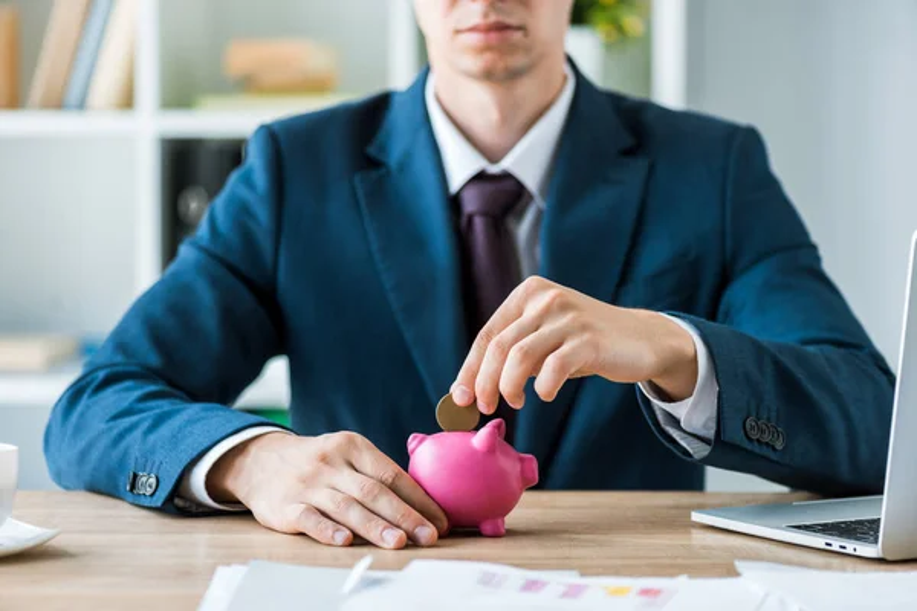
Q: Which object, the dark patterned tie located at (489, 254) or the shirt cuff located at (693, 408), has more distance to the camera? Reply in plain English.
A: In terms of distance to the camera, between the dark patterned tie located at (489, 254) and the shirt cuff located at (693, 408) the larger belongs to the dark patterned tie.
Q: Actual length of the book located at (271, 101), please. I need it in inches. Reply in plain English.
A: A ruler laid along the book located at (271, 101) would read about 9.0 inches.
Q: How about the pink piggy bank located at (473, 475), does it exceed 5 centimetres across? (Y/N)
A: Y
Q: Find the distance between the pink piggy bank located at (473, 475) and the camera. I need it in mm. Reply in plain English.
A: The pink piggy bank located at (473, 475) has a depth from the camera of 1466 millimetres.
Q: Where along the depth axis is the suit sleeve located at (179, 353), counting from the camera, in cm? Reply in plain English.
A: Seen from the camera, the suit sleeve located at (179, 353) lies at a depth of 183.6 centimetres.
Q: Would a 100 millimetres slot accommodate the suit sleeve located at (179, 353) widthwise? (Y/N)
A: N
